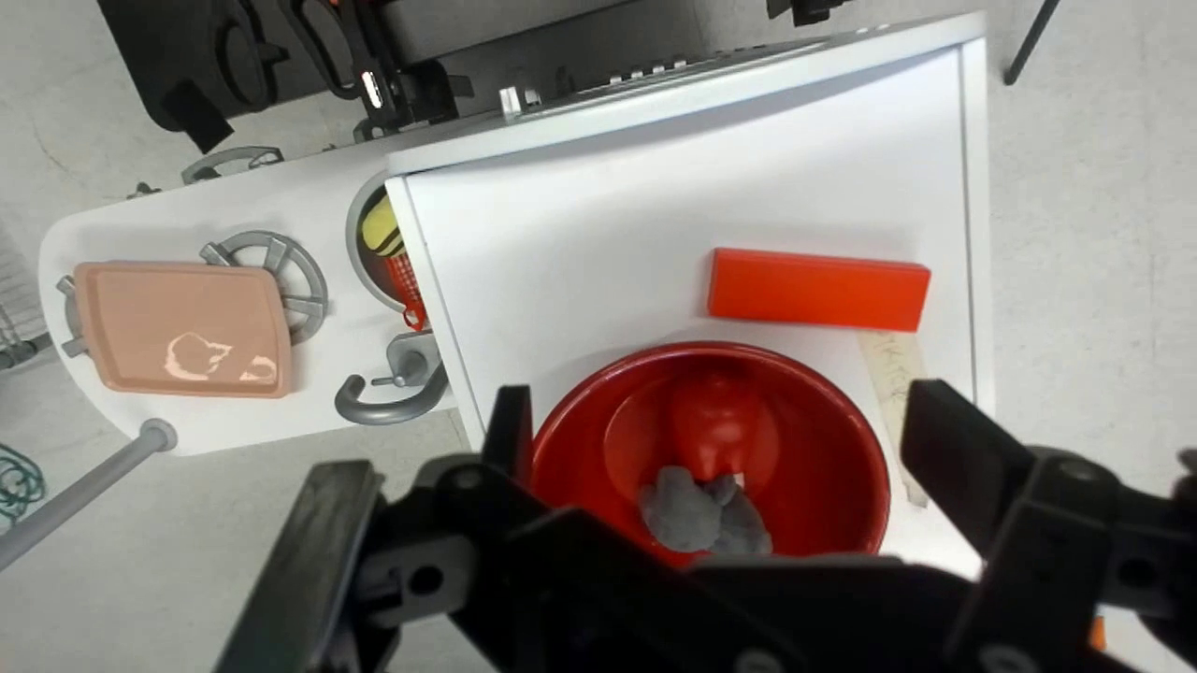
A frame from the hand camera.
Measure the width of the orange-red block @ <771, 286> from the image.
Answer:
3.0 centimeters
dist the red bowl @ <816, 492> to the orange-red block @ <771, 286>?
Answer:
10.4 centimeters
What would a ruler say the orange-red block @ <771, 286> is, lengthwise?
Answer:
9.1 centimeters
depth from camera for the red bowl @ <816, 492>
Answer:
32.7 centimeters
